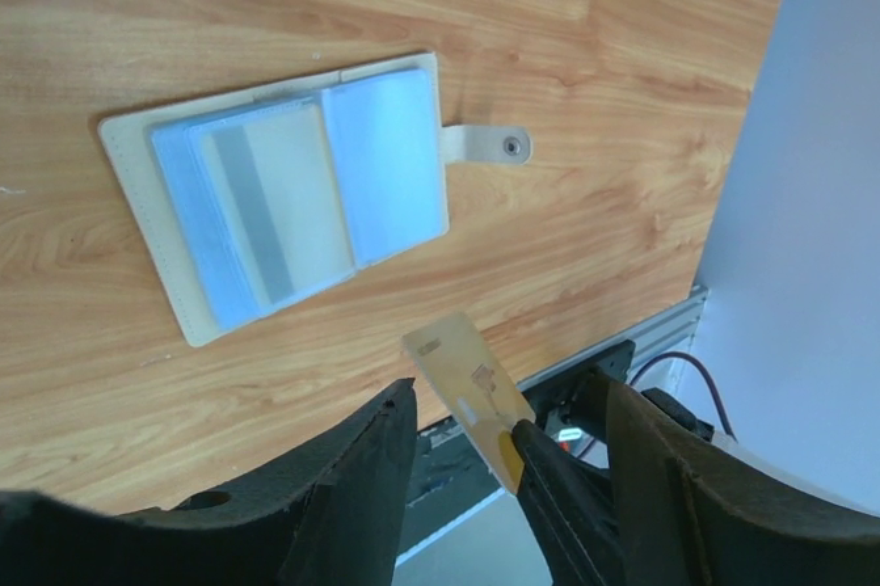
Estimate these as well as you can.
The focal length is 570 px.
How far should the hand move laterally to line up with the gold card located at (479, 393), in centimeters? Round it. The lateral move that lines the hand up with the gold card located at (479, 393) is 1 cm left.
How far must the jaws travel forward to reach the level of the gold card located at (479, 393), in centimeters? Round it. The remaining forward travel before the fingers are even with the gold card located at (479, 393) is 2 cm.
